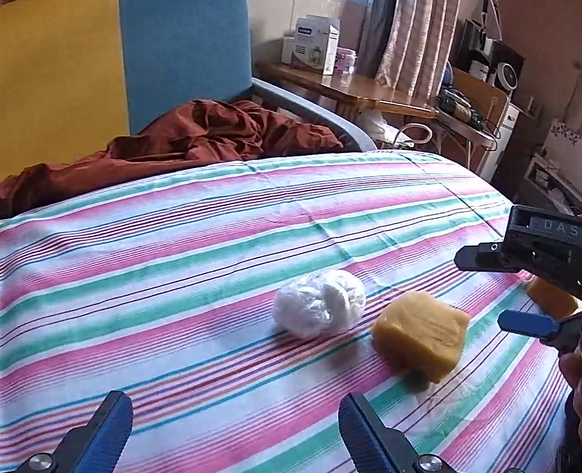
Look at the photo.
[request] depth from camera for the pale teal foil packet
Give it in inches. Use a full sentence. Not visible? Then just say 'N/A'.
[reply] N/A
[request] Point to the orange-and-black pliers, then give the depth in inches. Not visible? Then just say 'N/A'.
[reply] N/A
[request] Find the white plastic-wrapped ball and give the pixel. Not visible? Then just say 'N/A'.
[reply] (318,302)
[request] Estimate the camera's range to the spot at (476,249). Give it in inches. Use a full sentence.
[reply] In this image, the depth of the spot at (476,249) is roughly 7.9 inches.
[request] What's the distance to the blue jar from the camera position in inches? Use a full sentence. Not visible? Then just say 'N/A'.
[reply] N/A
